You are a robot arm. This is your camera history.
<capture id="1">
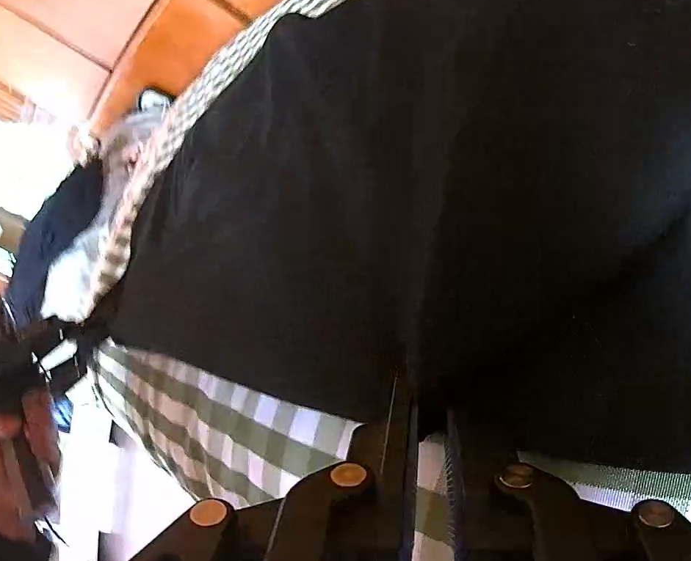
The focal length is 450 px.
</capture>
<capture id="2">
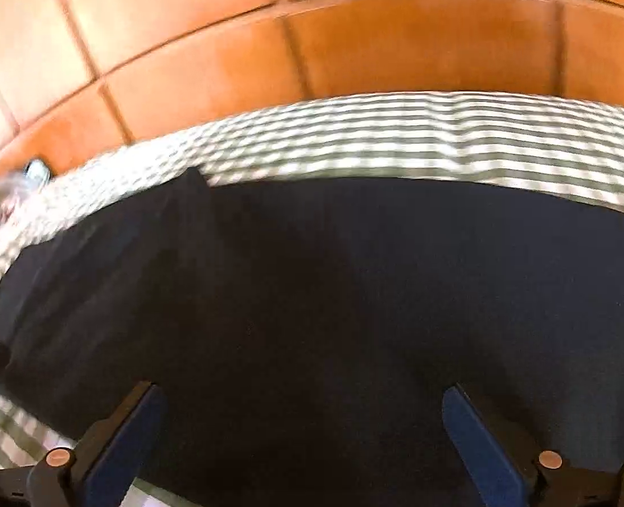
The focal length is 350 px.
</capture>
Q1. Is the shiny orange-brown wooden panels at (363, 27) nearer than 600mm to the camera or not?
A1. Yes

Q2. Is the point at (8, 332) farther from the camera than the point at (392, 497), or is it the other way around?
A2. point at (8, 332)

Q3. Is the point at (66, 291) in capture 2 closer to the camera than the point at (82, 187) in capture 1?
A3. Yes

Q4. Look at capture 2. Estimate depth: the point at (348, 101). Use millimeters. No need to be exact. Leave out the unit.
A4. 414

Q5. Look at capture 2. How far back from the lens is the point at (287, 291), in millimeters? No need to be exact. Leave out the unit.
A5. 211

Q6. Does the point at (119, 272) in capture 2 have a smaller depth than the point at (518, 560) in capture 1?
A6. No

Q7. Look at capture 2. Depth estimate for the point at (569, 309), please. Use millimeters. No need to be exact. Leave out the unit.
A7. 154

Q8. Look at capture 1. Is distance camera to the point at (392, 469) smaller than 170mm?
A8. Yes

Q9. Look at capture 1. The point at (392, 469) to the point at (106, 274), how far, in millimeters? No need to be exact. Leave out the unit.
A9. 631

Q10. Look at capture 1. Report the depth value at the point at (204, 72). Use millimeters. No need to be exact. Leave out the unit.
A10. 679

